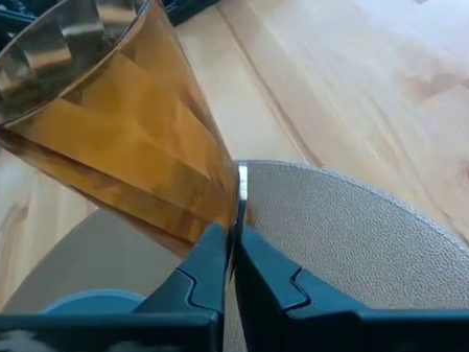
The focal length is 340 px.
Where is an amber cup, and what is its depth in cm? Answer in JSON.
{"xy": [87, 102], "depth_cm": 10.8}
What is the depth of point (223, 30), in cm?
39.9
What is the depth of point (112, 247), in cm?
28.0
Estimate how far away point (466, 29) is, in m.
0.250
